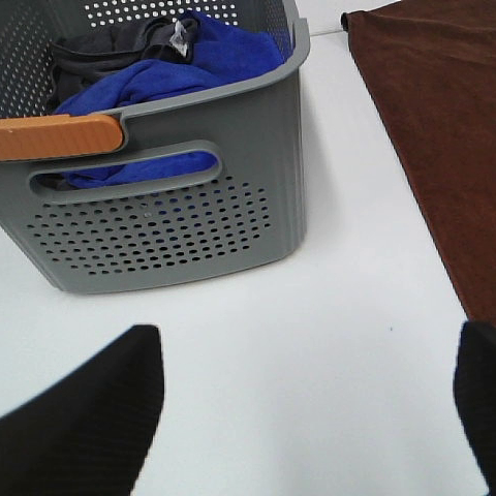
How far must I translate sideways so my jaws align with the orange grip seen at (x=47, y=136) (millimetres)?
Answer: left by 144 mm
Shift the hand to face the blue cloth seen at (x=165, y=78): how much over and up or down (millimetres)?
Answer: left by 131 mm and up by 30 mm
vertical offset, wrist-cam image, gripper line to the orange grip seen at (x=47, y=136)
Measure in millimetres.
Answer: up by 16 mm
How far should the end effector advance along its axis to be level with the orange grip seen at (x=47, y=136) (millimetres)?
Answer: around 188 mm
